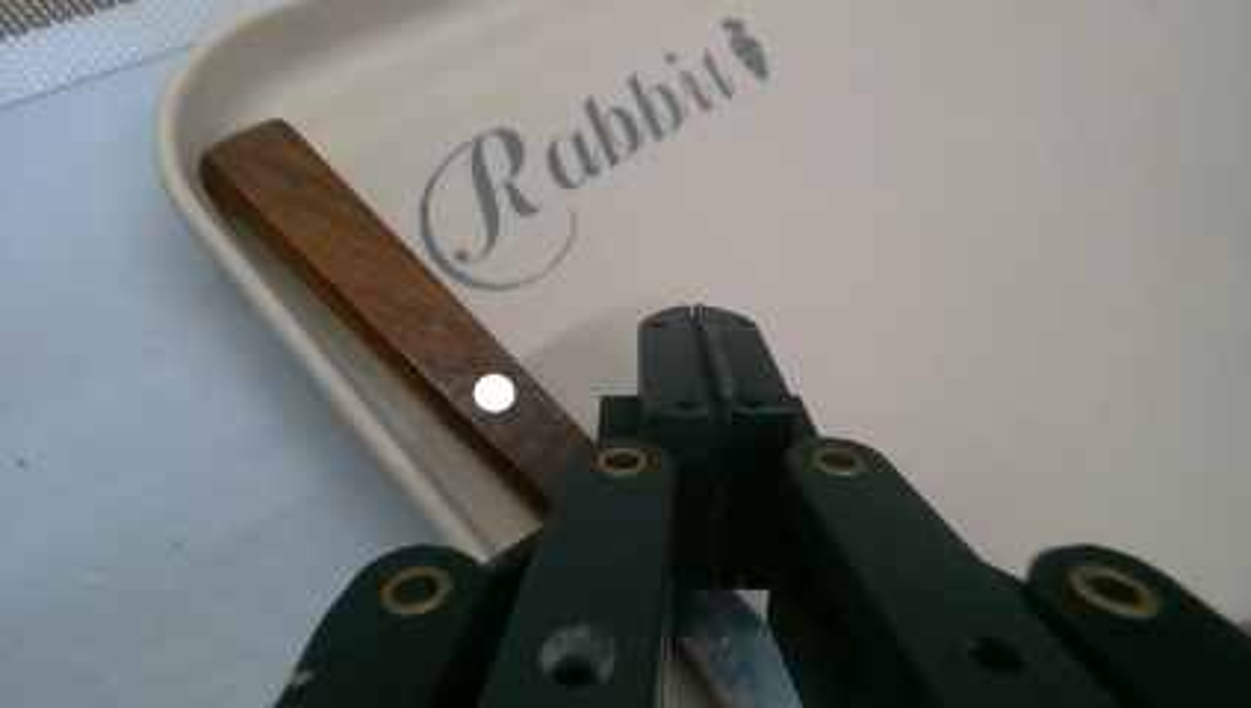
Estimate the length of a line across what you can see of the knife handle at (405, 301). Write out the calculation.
Real size ≈ 1.5 cm
Opposite edges: (364, 343), (432, 275)
Size in the image = √((432 − 364)² + (343 − 275)²) = 96 px
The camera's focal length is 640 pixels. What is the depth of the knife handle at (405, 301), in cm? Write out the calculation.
Distance = focal length × real size / size in the image = 640 × 1.5 / 96 = 10.0 cm
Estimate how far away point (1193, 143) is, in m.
0.18
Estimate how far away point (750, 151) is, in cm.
14.4
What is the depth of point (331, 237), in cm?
10.1
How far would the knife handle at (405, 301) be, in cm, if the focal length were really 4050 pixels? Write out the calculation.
Distance = focal length × real size / size in the image = 4050 × 1.5 / 96 = 63.3 cm
